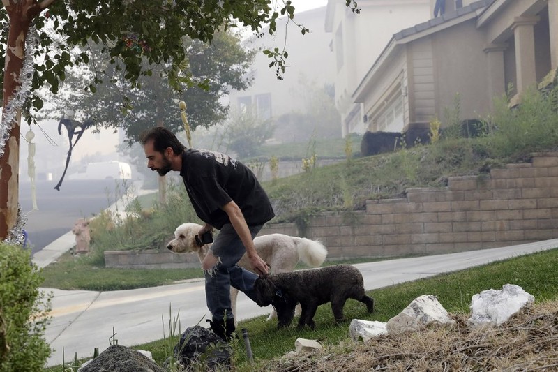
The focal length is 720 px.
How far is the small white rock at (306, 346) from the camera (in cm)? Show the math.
Endpoints: (295, 349), (321, 344)
Real span ≈ 18.5 cm
Span in pixels = √((321 − 295)² + (349 − 344)²) = 26 px
Depth = focal length × real span ÷ span in pixels = 720 × 18.5 ÷ 26 = 512.3 cm
